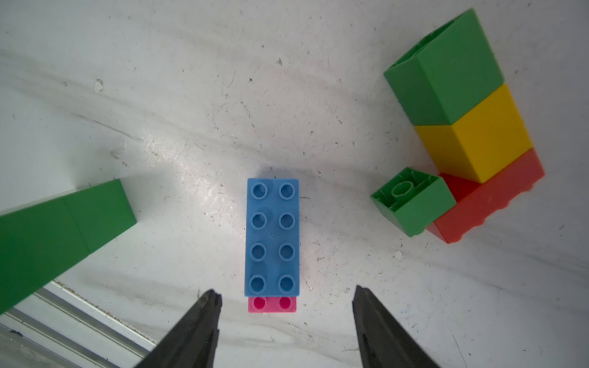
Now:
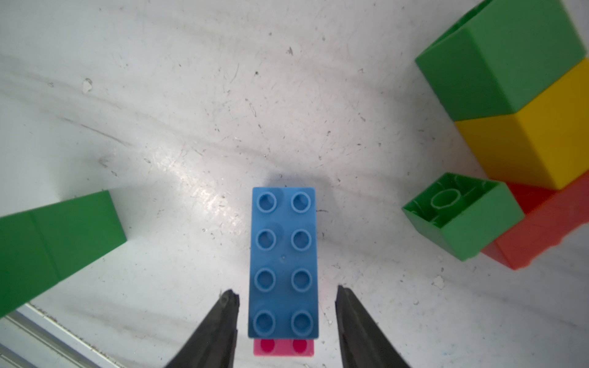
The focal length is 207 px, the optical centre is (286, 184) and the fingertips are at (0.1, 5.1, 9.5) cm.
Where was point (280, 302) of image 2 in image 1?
[269, 269]
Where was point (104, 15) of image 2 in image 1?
[114, 22]
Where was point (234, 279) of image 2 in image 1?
[231, 254]
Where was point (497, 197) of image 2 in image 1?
[436, 188]
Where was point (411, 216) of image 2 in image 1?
[376, 202]
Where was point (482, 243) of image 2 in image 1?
[425, 223]
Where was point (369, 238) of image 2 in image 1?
[344, 220]
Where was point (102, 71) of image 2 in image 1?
[112, 73]
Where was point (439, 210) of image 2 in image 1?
[397, 198]
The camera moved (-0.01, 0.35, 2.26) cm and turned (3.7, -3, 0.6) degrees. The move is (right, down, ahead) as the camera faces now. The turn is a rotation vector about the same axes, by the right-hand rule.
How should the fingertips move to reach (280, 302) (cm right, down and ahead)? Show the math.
Same point in image 1: (269, 269)
Lens distortion: small
Without the rotation = (269, 269) rotated by (-3.7, 3, -0.6) degrees = (281, 285)
Parallax in y = 285 − 302 = -17 px
Pixels from centre = 285 − 184 = 101 px
Depth = (focal length × move down − pixels from centre × move ahead) / parallax = (207 × 0.35 − 101 × 2.26) / (-17) = (72.45 − 228.26) / (-17) = -155.81 / (-17) = 9.2 cm
Right of the camera ≈ -0.3 cm
Down from the camera ≈ 4.9 cm
From the fingertips = (right, down, depth) − fingertips = (-0.3, 4.9, 9.2) − (0.1, 5.1, 9.5) = (-0.4, -0.2, -0.3) cm
If I closed now, would that point be between the fingertips? yes
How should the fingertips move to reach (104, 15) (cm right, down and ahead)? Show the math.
Same point in image 1: (114, 22)
Lens distortion: small
Without the rotation = (114, 22) rotated by (-3.7, 3, -0.6) degrees = (137, 50)
Parallax in y = 50 − 15 = 35 px
Pixels from centre = 50 − 184 = -134 px
Depth = (focal length × move down − pixels from centre × move ahead) / parallax = (207 × 0.35 − (-134) × 2.26) / 35 = (72.45 − (-302.84)) / 35 = 375.29 / 35 = 10.7 cm
Right of the camera ≈ -9.5 cm
Down from the camera ≈ -8.2 cm
From the fingertips = (right, down, depth) − fingertips = (-9.5, -8.2, 10.7) − (0.1, 5.1, 9.5) = (-9.6, -13.3, 1.2) cm
If I closed now, would that point be between the fingertips? no
